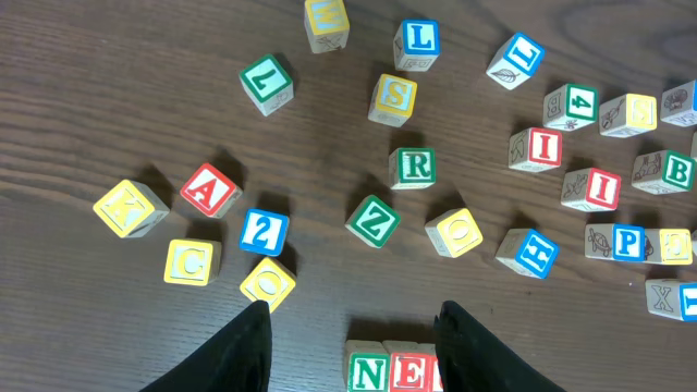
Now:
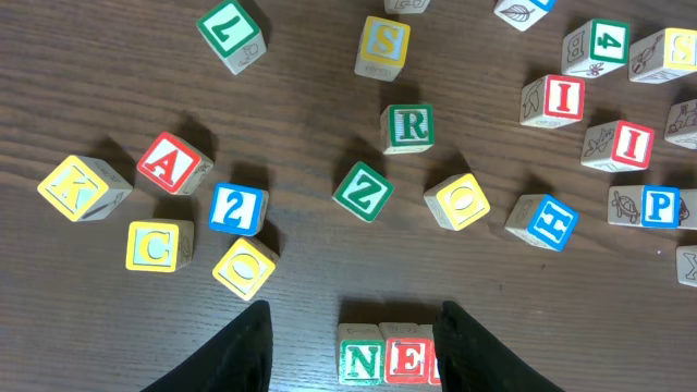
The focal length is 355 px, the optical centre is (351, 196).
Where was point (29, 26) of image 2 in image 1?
[94, 70]
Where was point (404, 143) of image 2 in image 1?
[410, 180]
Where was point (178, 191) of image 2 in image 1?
[214, 214]
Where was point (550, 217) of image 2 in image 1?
[534, 248]
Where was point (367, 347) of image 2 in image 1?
[373, 361]
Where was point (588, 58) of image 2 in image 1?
[564, 115]
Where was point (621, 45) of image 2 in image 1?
[591, 105]
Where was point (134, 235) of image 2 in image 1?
[173, 252]
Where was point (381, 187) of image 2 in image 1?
[390, 218]
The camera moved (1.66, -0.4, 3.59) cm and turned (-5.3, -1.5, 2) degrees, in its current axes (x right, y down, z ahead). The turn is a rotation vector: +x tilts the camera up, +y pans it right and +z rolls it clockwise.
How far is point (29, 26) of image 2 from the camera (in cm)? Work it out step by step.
Match in image 1: (94, 70)
Lens distortion: small
With the camera's turn undone = (94, 70) rotated by (5.3, 1.5, -2) degrees = (94, 44)
Parallax in x = 94 - 29 = 65 px
Pixels from centre = 94 - 351 = -257 px
Depth = (focal length * move right - pixels from centre * move ahead) / parallax = (355 * 1.66 - (-257) * 3.59) / 65 = (589.3 - (-922.63)) / 65 = 1511.93 / 65 = 23.3 cm
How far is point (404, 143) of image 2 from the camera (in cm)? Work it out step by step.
Match in image 1: (410, 180)
Lens distortion: small
With the camera's turn undone = (410, 180) rotated by (5.3, 1.5, -2) degrees = (419, 144)
Parallax in x = 419 - 404 = 15 px
Pixels from centre = 419 - 351 = 68 px
Depth = (focal length * move right - pixels from centre * move ahead) / parallax = (355 * 1.66 - 68 * 3.59) / 15 = (589.3 - 244.12) / 15 = 345.18 / 15 = 23.0 cm
